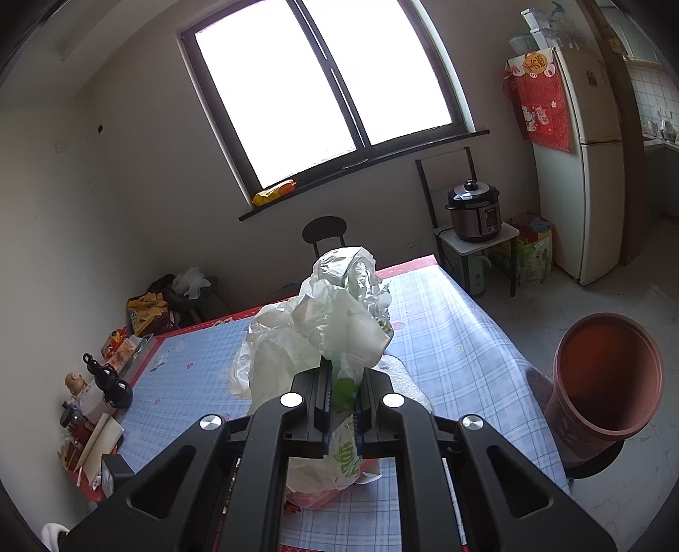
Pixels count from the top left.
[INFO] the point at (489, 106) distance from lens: 1.12 meters.
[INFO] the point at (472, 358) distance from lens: 0.35 meters.
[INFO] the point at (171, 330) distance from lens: 1.12 meters.
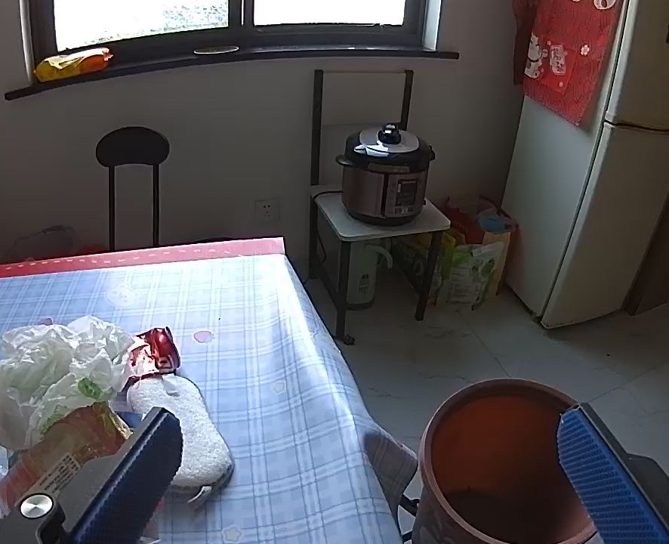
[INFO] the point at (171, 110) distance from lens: 1.39 meters.
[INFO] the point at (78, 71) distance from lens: 1.19 meters.
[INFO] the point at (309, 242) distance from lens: 1.87 meters.
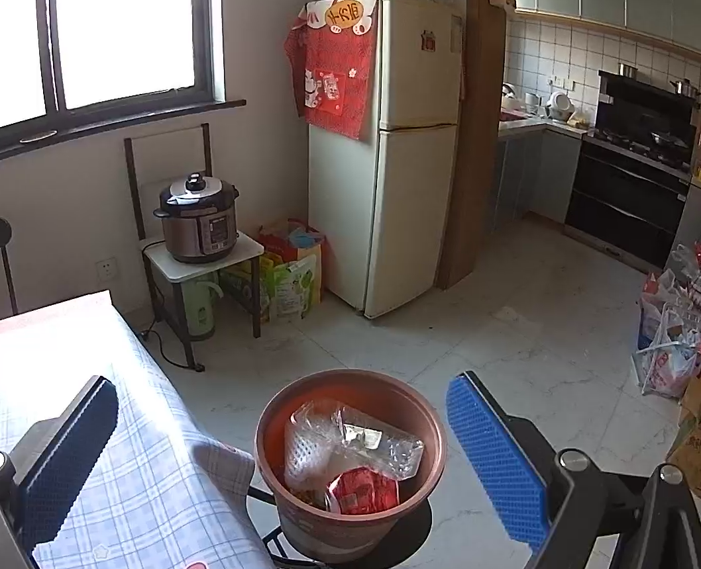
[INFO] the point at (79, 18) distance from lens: 1.04 meters.
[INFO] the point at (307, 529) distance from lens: 0.49 meters.
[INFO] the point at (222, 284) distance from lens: 1.83 meters.
